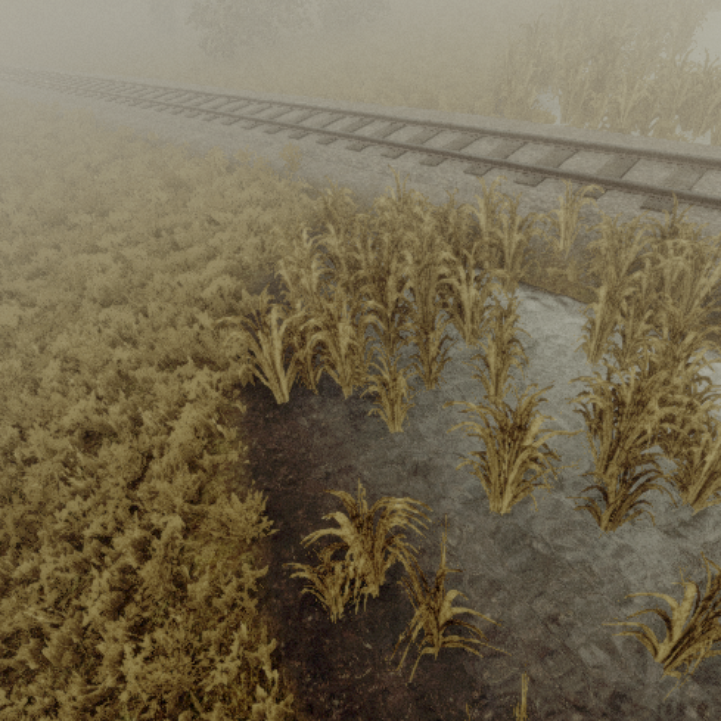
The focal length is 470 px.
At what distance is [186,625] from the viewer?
4.75m

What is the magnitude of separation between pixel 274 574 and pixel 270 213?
8.19 m

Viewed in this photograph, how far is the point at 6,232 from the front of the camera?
472 inches

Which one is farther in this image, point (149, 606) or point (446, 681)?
point (149, 606)

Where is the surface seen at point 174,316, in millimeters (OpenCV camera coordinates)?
(-3416, -840, 8517)

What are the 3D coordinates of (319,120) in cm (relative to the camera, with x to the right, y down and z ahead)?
(-133, -773, 1452)

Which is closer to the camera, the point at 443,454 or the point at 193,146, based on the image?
the point at 443,454

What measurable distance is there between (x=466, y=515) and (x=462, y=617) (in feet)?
3.50

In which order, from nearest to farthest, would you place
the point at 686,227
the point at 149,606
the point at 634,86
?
the point at 149,606 < the point at 686,227 < the point at 634,86

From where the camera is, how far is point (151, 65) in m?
28.3

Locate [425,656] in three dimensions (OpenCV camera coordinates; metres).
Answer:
(0.60, 2.75, 4.66)

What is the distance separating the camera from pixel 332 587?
422 centimetres

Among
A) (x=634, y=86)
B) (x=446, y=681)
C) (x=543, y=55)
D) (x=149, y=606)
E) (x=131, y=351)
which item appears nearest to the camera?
(x=446, y=681)

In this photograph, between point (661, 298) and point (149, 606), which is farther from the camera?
point (661, 298)

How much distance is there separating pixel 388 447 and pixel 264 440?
1.73 meters

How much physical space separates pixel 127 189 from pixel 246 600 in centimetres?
1222

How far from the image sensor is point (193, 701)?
4598 mm

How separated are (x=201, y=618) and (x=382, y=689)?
1969 mm

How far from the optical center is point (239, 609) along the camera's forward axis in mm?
5115

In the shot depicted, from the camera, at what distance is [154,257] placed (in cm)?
1033

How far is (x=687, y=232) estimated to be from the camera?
6126 mm

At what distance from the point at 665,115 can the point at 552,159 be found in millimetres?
4295
